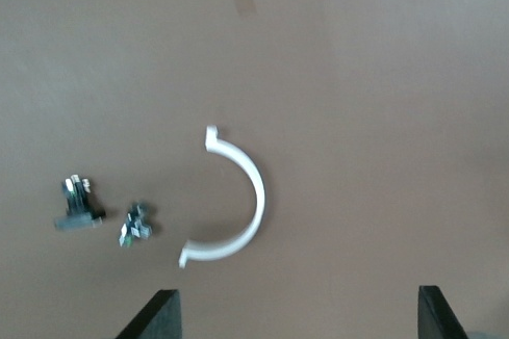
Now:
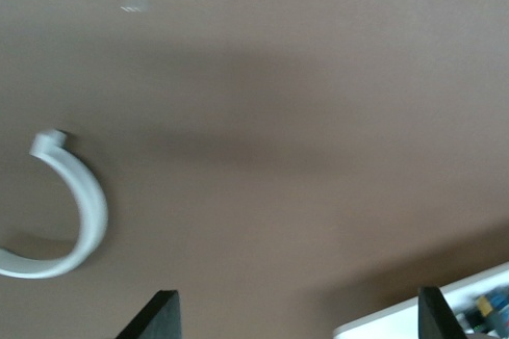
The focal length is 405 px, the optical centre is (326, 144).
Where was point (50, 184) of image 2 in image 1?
[216, 174]
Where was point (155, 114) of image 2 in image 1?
[284, 89]
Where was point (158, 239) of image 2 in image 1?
[310, 192]
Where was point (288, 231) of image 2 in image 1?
[409, 150]
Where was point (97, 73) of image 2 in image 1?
[233, 72]
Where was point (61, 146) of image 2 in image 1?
[220, 137]
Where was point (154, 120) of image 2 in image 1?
[284, 94]
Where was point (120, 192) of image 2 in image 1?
[271, 162]
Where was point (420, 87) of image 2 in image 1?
[474, 2]
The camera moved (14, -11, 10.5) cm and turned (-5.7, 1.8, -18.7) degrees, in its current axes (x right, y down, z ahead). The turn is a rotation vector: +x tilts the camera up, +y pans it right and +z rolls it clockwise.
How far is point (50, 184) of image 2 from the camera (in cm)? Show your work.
In image 1: (216, 174)
Lens distortion: small
With the camera's turn undone = (216, 174) rotated by (5.7, -1.8, 18.7) degrees = (205, 95)
Disparity in x = 205 − 50 = 155 px
Pixels from centre = 205 − 326 = -121 px
Depth = (focal length × move right − pixels from centre × move ahead) / disparity = (405 × 14 − (-121) × 10.5) / 155 = (5670 − (-1270.5)) / 155 = 6940.5 / 155 = 44.8 cm
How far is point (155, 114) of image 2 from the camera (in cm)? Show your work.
In image 1: (284, 89)
Lens distortion: small
With the camera's turn undone = (284, 89) rotated by (5.7, -1.8, 18.7) degrees = (297, 35)
Disparity in x = 297 − 155 = 142 px
Pixels from centre = 297 − 326 = -29 px
Depth = (focal length × move right − pixels from centre × move ahead) / disparity = (405 × 14 − (-29) × 10.5) / 142 = (5670 − (-304.5)) / 142 = 5974.5 / 142 = 42.1 cm
